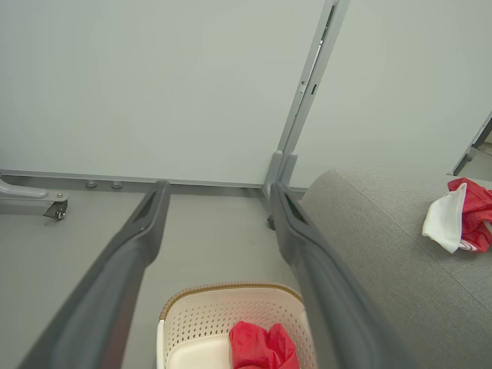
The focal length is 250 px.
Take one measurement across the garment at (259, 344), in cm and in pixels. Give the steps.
Physical size ≈ 12.2 cm
Endpoints: (231, 344), (293, 344)
Size in the image = 293 - 231 = 62 px
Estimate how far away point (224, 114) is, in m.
0.853
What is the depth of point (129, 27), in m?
0.669
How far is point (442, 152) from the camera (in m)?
1.125
